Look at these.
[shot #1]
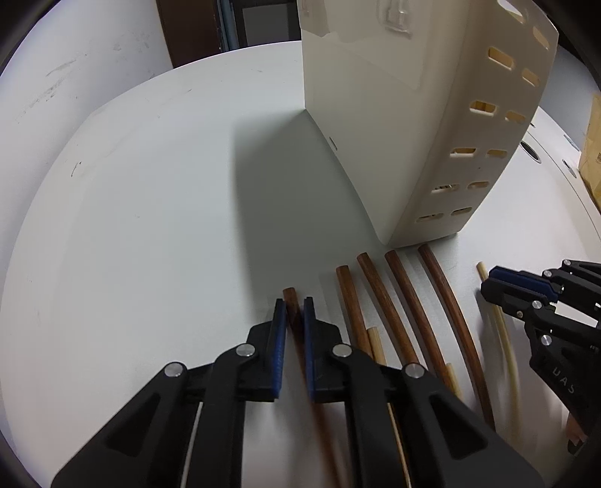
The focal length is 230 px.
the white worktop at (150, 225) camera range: 155 mm
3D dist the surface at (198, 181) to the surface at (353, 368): 177 mm
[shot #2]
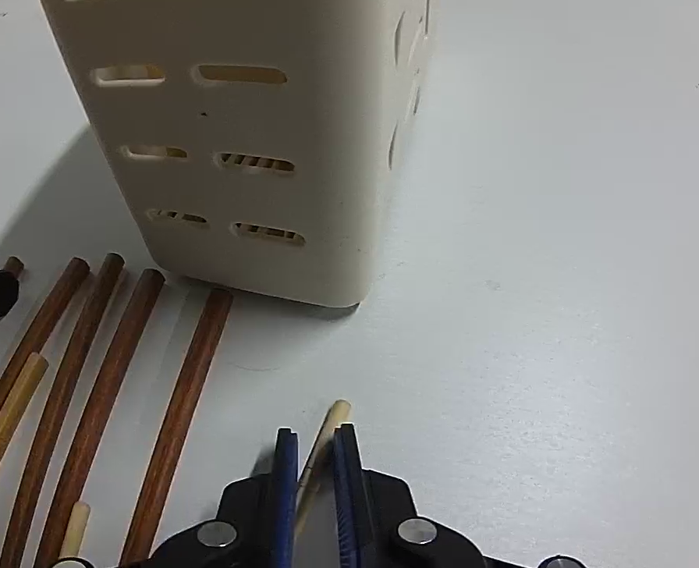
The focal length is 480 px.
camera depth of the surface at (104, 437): 122 mm
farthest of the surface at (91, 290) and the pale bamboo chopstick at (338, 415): the surface at (91, 290)
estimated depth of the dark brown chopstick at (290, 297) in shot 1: 123 mm
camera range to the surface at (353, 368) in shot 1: 68 mm
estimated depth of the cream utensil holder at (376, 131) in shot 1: 100 mm
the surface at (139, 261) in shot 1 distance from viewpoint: 140 mm
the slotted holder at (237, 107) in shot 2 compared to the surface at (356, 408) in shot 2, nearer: the slotted holder at (237, 107) in shot 2
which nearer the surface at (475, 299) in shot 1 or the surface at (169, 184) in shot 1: the surface at (475, 299) in shot 1
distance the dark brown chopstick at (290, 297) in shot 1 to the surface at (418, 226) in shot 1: 81 mm
